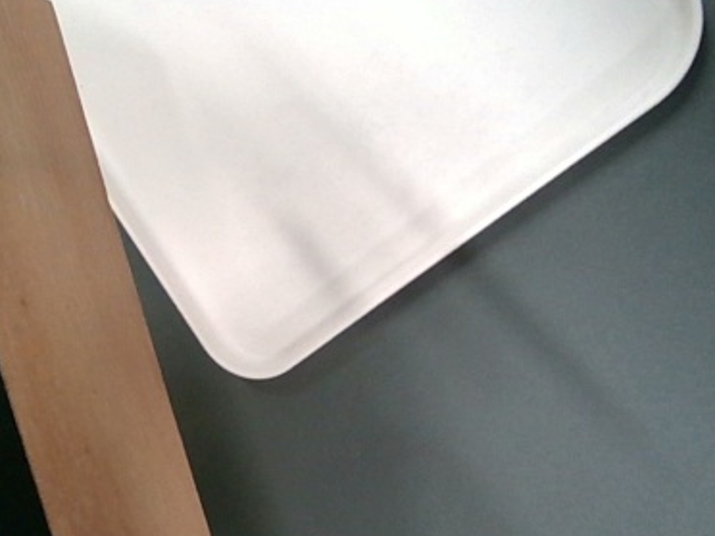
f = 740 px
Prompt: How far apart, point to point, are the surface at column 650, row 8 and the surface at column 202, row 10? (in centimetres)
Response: 20.5cm

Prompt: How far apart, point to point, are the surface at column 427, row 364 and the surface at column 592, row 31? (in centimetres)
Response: 16.2cm

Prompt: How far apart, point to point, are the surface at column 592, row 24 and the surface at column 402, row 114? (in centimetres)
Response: 8.7cm

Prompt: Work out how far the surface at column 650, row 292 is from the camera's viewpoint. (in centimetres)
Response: 33.0cm

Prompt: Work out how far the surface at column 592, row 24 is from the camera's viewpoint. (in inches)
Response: 12.9in

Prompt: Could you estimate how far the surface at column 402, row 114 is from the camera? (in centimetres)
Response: 35.3cm

